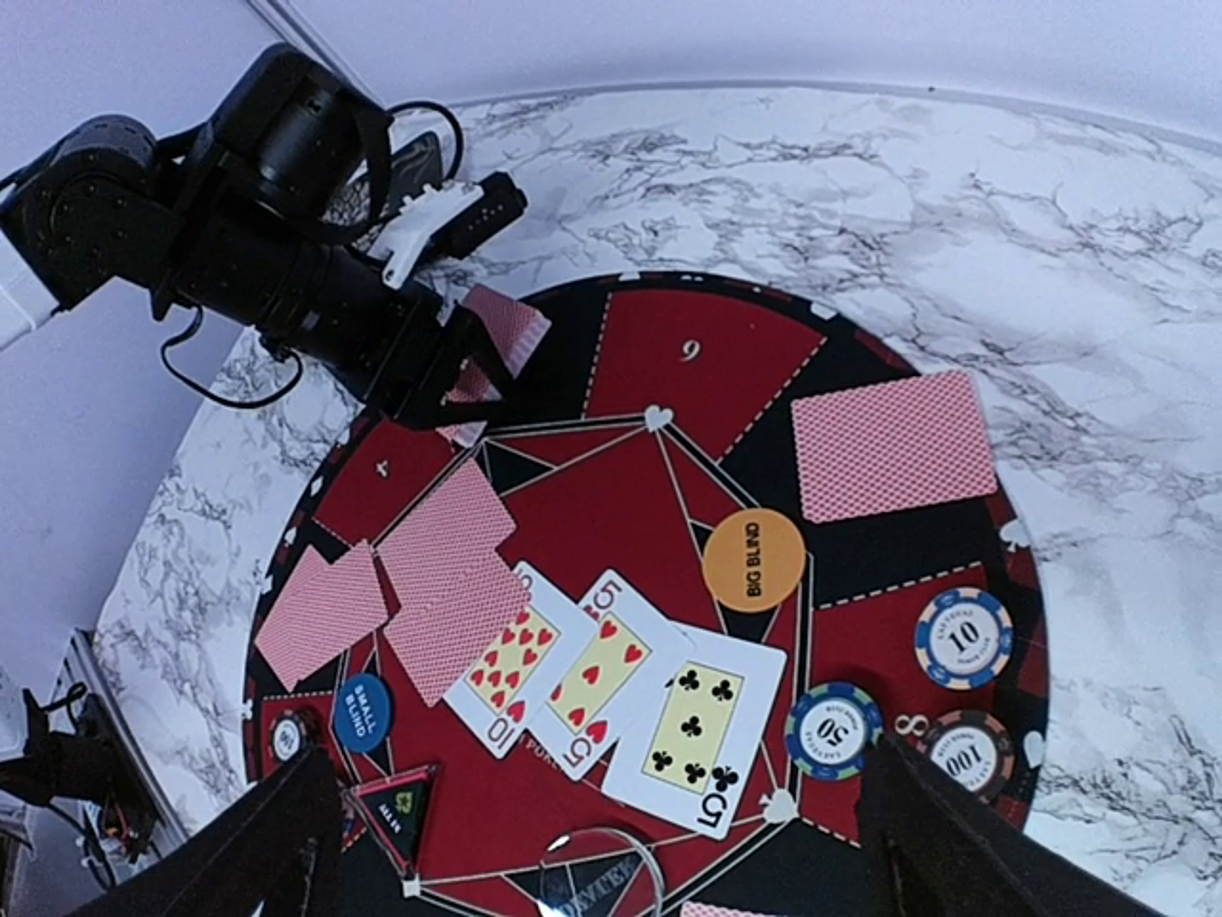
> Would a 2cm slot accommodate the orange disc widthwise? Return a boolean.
False
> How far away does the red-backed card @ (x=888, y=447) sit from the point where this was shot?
28.7cm.
